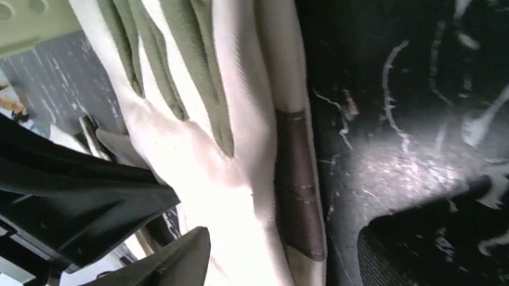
how far is the glove at (x=226, y=183) in front of gripper along the direction its pointing
Approximately 0.8 inches
Which way must you shift to be aligned with the glove at (x=226, y=183): left or right?
Left
